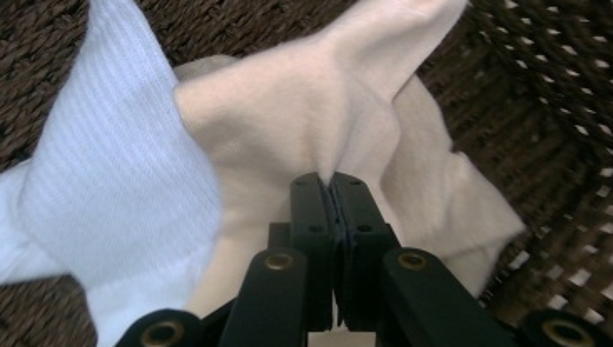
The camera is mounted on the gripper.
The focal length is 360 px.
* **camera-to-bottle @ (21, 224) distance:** No bottle in view
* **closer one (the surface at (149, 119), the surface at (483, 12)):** The surface at (149, 119)
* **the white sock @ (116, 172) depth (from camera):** 11.6 cm
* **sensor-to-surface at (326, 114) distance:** 9.9 cm
